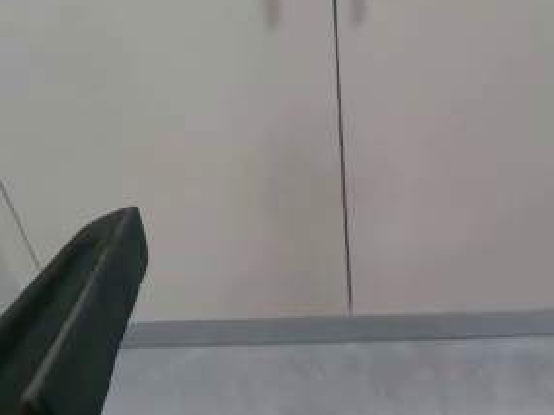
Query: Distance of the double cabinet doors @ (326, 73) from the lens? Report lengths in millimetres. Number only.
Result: 670
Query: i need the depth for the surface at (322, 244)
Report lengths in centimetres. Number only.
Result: 81.2
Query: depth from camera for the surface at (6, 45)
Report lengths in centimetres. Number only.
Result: 67.4
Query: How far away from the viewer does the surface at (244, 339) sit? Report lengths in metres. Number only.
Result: 1.000
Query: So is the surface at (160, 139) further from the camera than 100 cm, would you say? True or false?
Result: false
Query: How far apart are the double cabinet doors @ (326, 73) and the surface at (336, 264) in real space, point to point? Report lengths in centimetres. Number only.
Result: 27.1
